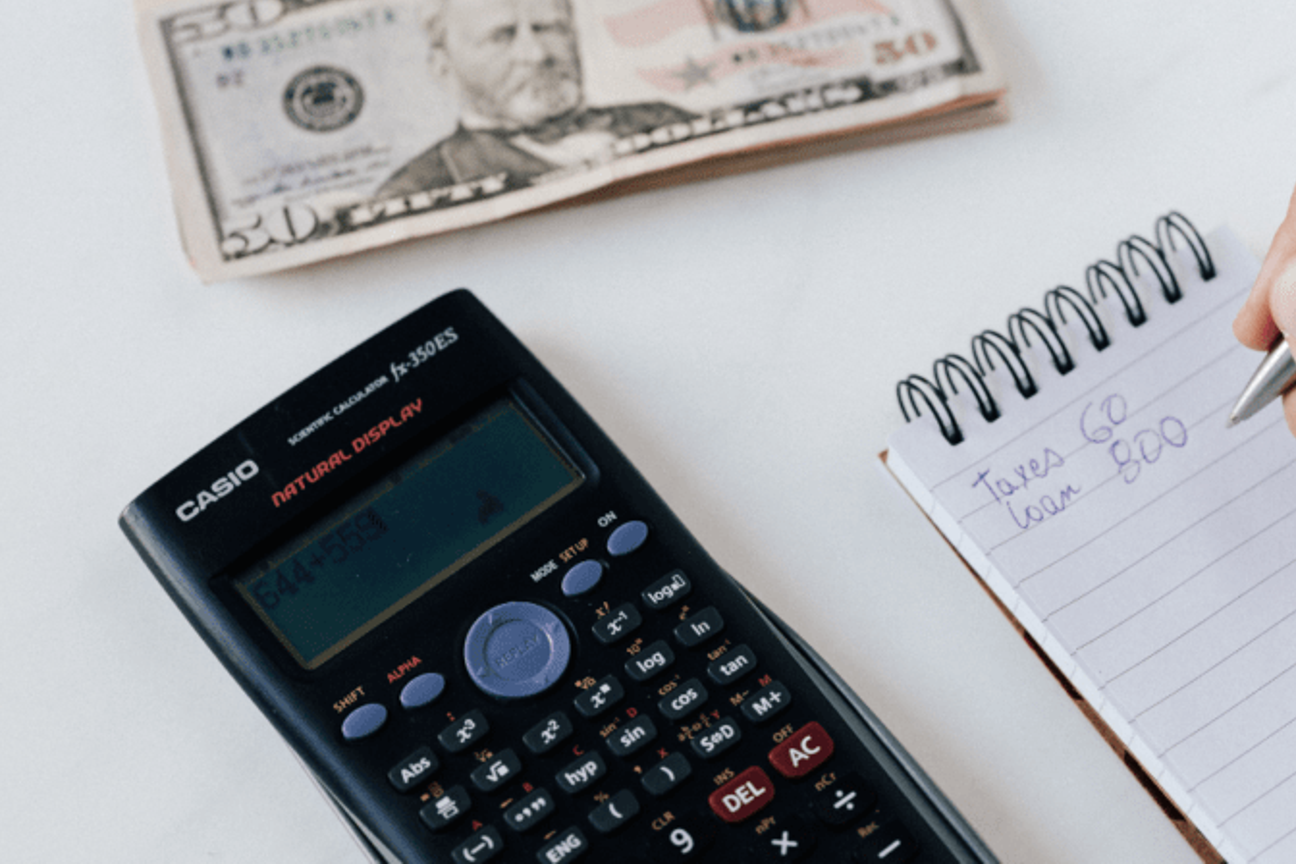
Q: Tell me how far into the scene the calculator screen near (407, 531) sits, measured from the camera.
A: 35.2 cm
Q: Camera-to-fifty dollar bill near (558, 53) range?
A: 42.3 cm
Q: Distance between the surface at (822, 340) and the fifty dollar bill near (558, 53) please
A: 9.1 cm
